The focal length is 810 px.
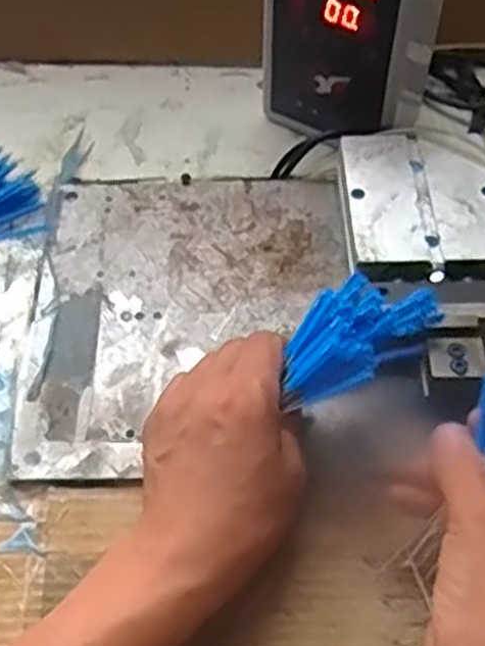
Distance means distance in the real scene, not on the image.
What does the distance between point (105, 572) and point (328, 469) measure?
5.53 inches

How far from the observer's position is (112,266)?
53.5 cm

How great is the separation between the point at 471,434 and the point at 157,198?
0.281 metres

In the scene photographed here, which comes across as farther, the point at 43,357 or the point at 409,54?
the point at 409,54

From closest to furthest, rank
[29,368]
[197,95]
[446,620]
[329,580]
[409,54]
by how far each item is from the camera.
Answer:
[446,620] < [329,580] < [29,368] < [409,54] < [197,95]

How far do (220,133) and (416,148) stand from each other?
0.521 feet

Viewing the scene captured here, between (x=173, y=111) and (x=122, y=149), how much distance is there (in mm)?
55

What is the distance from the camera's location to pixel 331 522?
436mm

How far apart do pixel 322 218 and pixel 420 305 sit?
0.146 metres

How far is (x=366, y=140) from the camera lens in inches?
21.52

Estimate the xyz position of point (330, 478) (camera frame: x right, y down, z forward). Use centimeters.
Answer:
(4.9, 8.6, 45.5)

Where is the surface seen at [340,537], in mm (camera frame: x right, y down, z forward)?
(52, 113, 432)

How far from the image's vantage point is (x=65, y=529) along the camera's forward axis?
17.22 inches

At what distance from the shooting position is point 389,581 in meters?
0.420

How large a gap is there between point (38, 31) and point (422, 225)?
37.5 centimetres

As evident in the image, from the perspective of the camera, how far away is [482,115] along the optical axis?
0.627 meters

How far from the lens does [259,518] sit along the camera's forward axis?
378mm

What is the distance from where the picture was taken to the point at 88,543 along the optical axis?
1.425 ft

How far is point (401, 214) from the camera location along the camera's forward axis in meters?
0.506

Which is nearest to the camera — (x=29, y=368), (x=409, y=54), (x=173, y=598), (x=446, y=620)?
(x=446, y=620)

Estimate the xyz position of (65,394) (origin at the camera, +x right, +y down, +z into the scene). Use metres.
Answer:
(-0.104, 0.042, 0.477)

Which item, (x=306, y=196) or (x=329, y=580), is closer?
(x=329, y=580)
